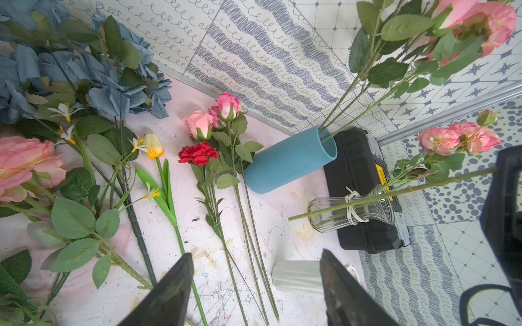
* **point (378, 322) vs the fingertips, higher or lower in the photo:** Lower
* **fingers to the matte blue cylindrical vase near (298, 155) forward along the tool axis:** 25.9 centimetres
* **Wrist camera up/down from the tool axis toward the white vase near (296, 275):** Down
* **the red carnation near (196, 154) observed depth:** 33.7 centimetres
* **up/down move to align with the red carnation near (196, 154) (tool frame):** 5.8 centimetres down
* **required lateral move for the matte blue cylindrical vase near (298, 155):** Right
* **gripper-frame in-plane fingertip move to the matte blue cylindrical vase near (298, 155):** 8.0 centimetres right, 6.8 centimetres down
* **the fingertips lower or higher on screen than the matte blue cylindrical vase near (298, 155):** Lower
